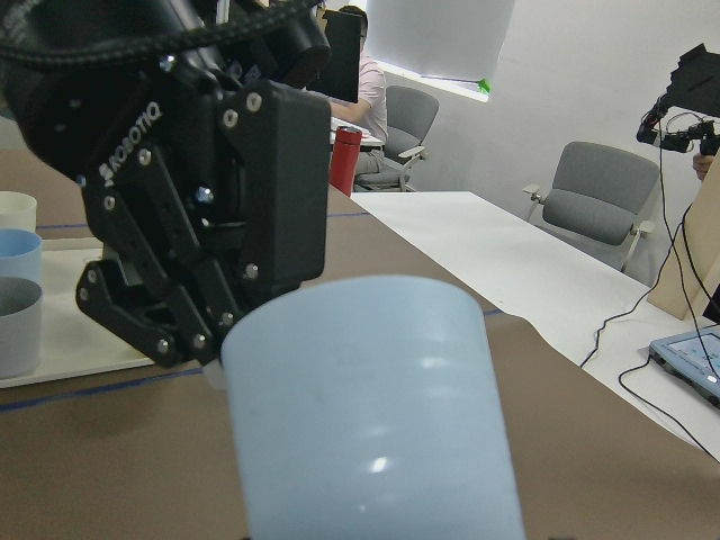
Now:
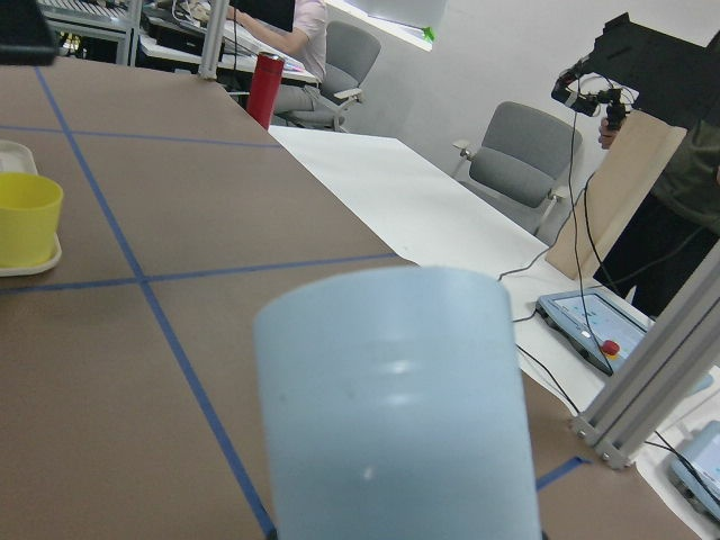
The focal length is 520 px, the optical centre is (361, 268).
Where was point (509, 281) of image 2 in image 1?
[613, 327]
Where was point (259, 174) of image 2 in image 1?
[354, 243]
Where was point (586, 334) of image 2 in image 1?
[712, 379]
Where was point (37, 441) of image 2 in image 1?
[205, 526]
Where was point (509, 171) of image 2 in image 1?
[585, 210]
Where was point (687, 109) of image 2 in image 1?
out of view
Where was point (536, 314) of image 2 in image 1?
[650, 360]
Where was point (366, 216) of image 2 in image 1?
[455, 272]
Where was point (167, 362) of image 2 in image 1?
hidden
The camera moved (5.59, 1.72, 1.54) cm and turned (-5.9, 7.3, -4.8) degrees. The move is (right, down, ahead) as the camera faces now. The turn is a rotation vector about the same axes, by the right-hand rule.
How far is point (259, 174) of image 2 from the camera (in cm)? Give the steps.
In image 1: (354, 243)
Lens distortion: small
With the camera's turn undone = (354, 243) rotated by (5.9, -7.3, 4.8) degrees = (291, 185)
Parallax in x = 291 - 259 = 32 px
Pixels from centre = 291 - 361 = -70 px
Depth = (focal length · move right - pixels from centre · move ahead) / parallax = (520 · 5.59 - (-70) · 1.54) / 32 = (2906.8 - (-107.8)) / 32 = 3014.6 / 32 = 94.2 cm
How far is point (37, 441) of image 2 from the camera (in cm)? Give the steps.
In image 1: (205, 526)
Lens distortion: small
With the camera's turn undone = (205, 526) rotated by (5.9, -7.3, 4.8) degrees = (119, 457)
Parallax in x = 119 - 37 = 82 px
Pixels from centre = 119 - 361 = -242 px
Depth = (focal length · move right - pixels from centre · move ahead) / parallax = (520 · 5.59 - (-242) · 1.54) / 82 = (2906.8 - (-372.68)) / 82 = 3279.48 / 82 = 40.0 cm
